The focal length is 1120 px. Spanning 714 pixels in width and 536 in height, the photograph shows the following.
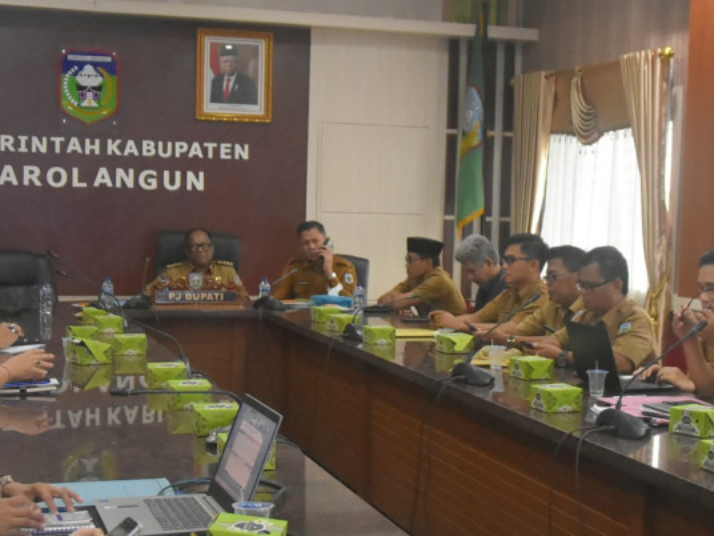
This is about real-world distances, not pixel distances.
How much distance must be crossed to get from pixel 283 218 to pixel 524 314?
2.71 meters

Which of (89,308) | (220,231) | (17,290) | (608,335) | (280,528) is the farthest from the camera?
(220,231)

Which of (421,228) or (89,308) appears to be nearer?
(89,308)

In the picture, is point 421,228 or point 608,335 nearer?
point 608,335

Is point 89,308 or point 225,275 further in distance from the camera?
point 225,275

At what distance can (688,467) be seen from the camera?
7.84 ft

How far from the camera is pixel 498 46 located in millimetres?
7675

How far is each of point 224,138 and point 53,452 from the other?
16.6 feet

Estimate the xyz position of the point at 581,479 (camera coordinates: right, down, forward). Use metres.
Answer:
(0.56, 0.52, 2.73)

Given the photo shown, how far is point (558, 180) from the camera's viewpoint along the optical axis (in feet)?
23.8

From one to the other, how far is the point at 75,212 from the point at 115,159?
418 millimetres

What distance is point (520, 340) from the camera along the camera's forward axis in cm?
445

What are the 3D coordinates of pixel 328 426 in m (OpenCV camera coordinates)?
(-0.12, 0.67, 4.75)

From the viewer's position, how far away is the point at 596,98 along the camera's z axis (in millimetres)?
6757

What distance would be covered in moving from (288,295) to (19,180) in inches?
70.7

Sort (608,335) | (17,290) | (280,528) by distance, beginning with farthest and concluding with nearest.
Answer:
1. (17,290)
2. (608,335)
3. (280,528)

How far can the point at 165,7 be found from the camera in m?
7.02

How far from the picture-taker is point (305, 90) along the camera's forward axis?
294 inches

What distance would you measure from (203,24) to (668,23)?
116 inches

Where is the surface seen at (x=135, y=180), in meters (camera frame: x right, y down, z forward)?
(-1.40, -0.55, 7.28)

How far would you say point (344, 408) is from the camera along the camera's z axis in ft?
15.0

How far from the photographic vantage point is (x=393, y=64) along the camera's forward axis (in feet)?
24.9

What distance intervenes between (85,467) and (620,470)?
46.6 inches
